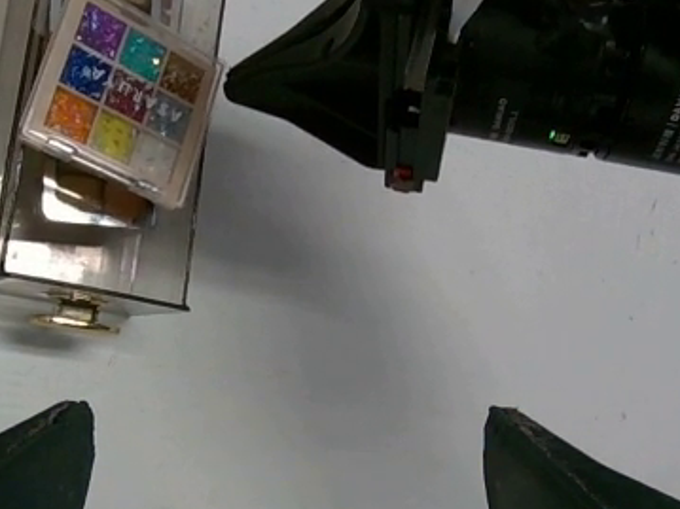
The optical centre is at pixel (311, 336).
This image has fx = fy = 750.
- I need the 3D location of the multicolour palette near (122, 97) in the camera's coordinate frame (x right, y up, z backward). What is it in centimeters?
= (-7.8, 9.8, -30.5)
